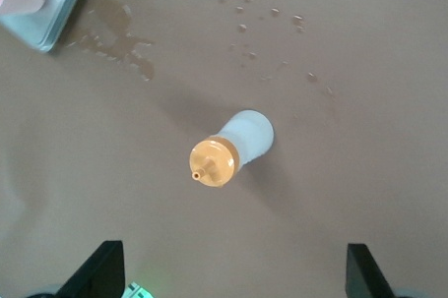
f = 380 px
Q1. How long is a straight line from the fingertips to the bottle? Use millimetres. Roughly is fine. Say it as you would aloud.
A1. Three hundred fourteen millimetres

